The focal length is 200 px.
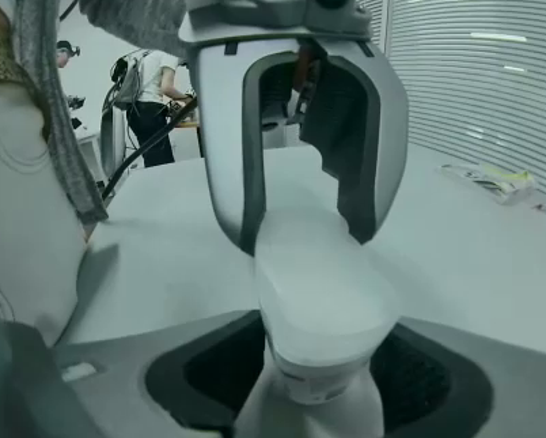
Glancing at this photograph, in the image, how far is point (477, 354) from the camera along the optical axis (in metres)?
0.030

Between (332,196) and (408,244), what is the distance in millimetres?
149

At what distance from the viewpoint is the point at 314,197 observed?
0.315 m

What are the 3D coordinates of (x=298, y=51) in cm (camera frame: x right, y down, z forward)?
(1.0, -10.0, 10.1)

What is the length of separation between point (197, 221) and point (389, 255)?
24.2 cm

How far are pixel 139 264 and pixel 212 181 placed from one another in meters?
0.172

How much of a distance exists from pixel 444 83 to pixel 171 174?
983mm

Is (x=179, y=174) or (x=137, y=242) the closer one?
(x=137, y=242)

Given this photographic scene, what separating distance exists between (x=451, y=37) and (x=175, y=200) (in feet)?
3.408

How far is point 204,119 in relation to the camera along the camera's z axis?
102mm

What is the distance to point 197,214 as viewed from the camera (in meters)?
0.295

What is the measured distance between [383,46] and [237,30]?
3.443 feet

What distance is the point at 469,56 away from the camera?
39.2cm

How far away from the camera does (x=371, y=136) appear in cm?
9.9

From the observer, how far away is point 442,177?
376mm

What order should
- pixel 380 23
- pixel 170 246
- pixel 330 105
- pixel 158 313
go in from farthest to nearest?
pixel 380 23 → pixel 170 246 → pixel 158 313 → pixel 330 105

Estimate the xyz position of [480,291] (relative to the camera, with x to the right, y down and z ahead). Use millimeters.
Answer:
(188, 73, 126)

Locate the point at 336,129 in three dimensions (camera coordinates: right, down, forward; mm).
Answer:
(42, -62, 128)

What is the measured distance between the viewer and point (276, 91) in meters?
0.126

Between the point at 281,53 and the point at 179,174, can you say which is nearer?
the point at 281,53

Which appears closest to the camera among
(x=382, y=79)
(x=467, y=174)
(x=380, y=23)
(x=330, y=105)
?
(x=382, y=79)

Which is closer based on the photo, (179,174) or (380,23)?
(179,174)

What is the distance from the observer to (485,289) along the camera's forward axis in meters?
0.126
